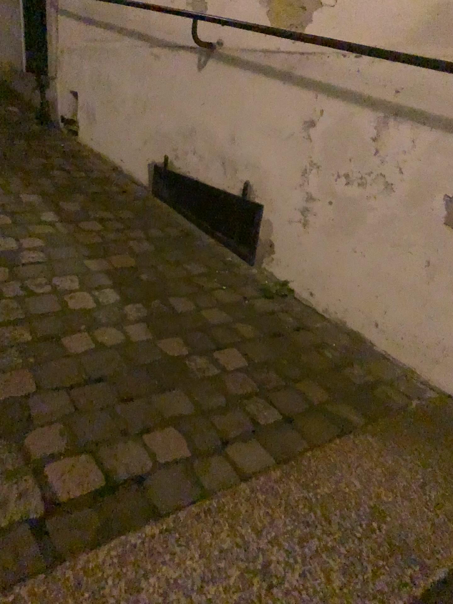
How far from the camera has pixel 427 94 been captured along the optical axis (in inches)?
53.0

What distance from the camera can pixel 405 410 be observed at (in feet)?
4.49

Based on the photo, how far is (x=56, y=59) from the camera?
3238 millimetres

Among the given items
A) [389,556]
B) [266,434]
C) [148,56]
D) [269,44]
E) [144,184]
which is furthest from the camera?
[144,184]

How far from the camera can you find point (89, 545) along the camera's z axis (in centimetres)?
89

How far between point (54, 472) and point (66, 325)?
516 mm

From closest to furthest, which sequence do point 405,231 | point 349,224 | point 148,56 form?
point 405,231
point 349,224
point 148,56

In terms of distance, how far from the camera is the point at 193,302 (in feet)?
5.51

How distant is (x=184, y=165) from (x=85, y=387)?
4.45 feet

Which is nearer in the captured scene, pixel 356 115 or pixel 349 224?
pixel 356 115

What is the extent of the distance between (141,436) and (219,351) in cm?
41

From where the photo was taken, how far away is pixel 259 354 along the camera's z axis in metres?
1.49

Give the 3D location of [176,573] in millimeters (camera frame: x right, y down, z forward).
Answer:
(-84, 478, 864)

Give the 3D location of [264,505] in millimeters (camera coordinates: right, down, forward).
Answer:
(79, 427, 1024)

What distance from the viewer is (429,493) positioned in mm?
1128

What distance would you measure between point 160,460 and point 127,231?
118cm

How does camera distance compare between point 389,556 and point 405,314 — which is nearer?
point 389,556

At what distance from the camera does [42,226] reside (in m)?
1.94

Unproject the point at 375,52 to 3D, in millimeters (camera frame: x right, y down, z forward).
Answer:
(419, -683, 1407)

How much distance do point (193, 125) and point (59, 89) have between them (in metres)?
1.54

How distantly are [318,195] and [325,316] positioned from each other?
1.37ft

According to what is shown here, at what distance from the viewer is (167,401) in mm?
1241

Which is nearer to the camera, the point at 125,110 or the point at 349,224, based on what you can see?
the point at 349,224
